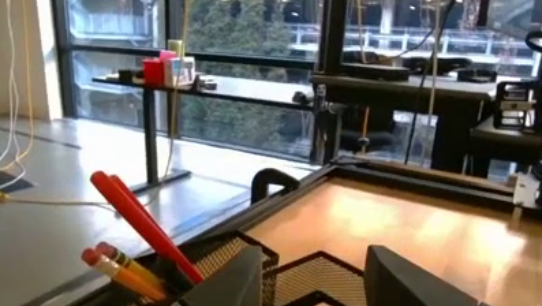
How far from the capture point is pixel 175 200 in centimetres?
292.6

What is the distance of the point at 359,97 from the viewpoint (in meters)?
1.11

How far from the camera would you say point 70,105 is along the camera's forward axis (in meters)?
4.84

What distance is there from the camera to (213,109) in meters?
4.12

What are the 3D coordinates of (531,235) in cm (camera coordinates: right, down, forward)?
(35.8, 11.3, 59.3)

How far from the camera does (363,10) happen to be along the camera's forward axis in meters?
3.40

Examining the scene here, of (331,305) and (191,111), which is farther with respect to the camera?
(191,111)

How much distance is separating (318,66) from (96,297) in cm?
100.2

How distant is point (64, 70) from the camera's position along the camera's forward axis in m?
4.77

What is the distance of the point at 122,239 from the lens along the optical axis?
2.34 metres

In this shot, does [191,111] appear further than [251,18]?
Yes

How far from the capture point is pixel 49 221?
8.206 ft

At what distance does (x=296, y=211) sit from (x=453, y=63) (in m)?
0.91

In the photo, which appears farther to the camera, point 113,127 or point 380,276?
point 113,127

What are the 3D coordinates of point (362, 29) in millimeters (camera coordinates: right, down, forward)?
(692, -926, 3419)

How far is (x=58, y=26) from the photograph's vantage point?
4.75 m

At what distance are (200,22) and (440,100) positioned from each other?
3.26 m

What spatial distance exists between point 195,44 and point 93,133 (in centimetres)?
145.0

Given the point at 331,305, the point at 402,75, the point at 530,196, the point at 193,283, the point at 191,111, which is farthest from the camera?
the point at 191,111

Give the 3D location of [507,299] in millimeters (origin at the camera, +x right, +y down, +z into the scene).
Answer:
(240, 149, 433)

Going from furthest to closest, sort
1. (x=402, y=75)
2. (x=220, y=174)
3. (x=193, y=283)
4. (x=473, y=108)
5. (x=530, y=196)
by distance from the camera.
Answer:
1. (x=220, y=174)
2. (x=402, y=75)
3. (x=473, y=108)
4. (x=530, y=196)
5. (x=193, y=283)

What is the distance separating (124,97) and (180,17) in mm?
1025

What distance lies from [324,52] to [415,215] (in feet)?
2.25
